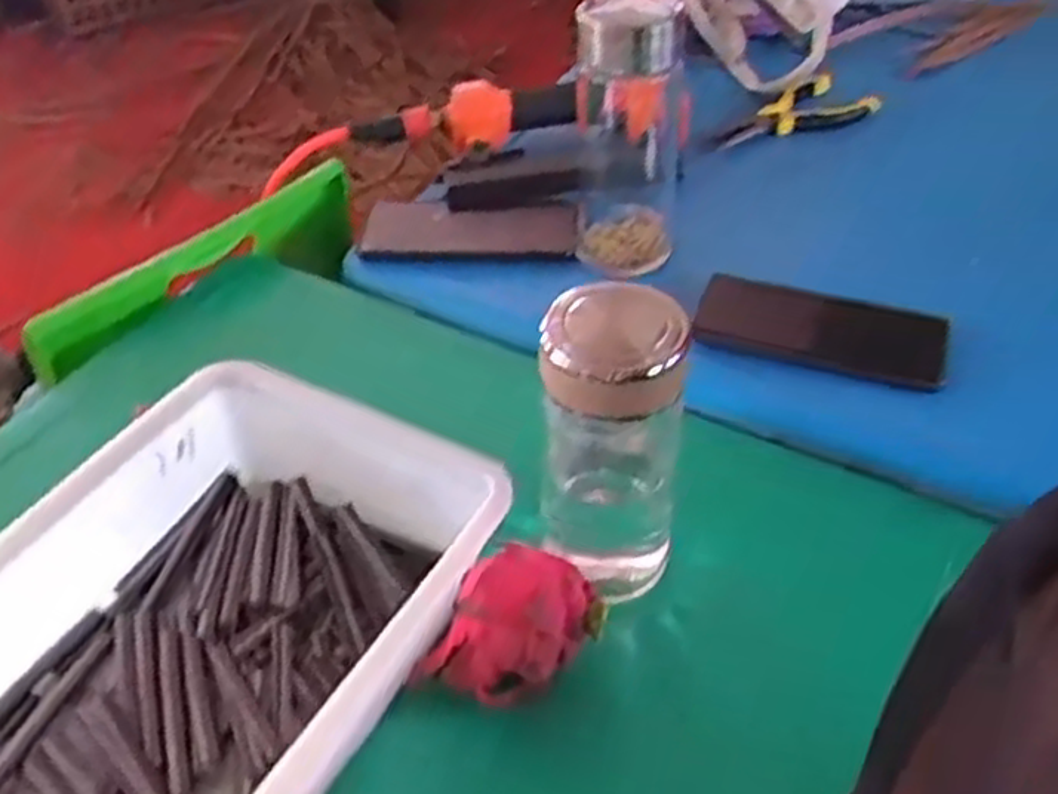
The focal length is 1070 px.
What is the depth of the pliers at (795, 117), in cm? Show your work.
Edges: (713, 140), (877, 95)
True span across the view ≈ 14.1 cm
Apparent span = √((877 − 713)² + (140 − 95)²) = 170 px
Distance = focal length × true span / apparent span = 1070 × 14.1 / 170 = 88.7 cm
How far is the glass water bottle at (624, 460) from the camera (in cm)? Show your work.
Edges: (614, 280), (614, 603)
True span across the view ≈ 16.1 cm
Apparent span = 603 − 280 = 323 px
Distance = focal length × true span / apparent span = 1070 × 16.1 / 323 = 53.3 cm
